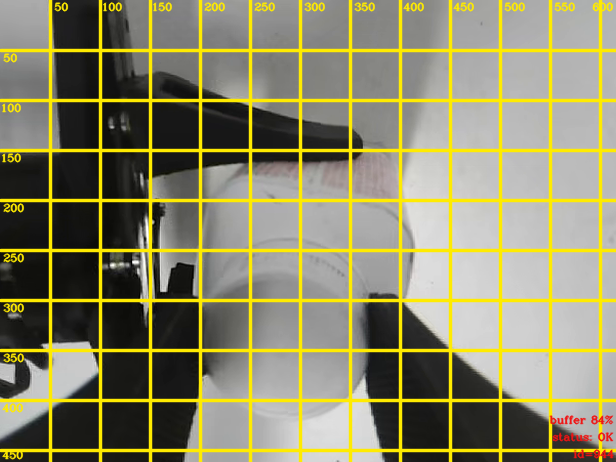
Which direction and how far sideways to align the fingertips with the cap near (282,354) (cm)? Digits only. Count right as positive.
-0.1
